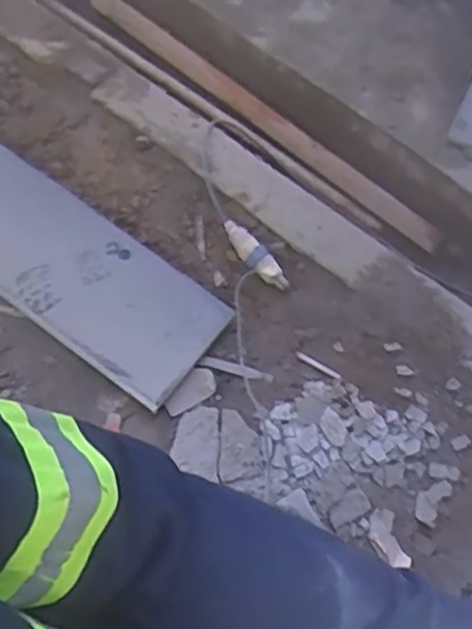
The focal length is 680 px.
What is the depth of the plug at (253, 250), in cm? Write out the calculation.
Edges: (223, 222), (287, 289)
Physical size ~ 20.6 cm
Size in the image = sqrt((287 - 223)**2 + (289 - 222)**2) = 93 px
Depth = focal length * physical size / size in the image = 680 * 20.6 / 93 = 150.6 cm
